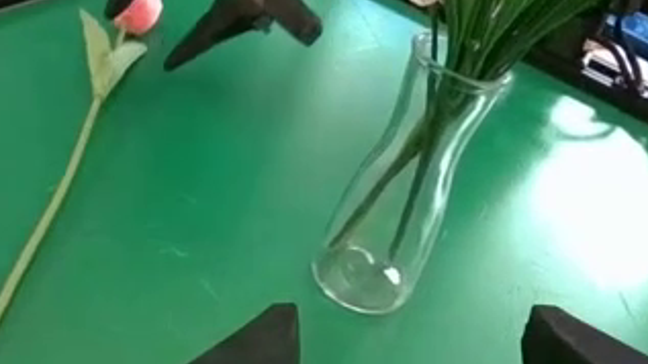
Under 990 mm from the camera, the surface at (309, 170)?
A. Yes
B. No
A. Yes
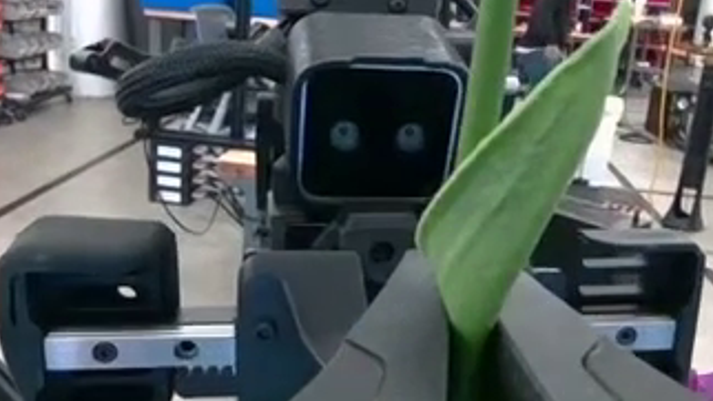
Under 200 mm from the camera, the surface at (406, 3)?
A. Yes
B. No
B. No
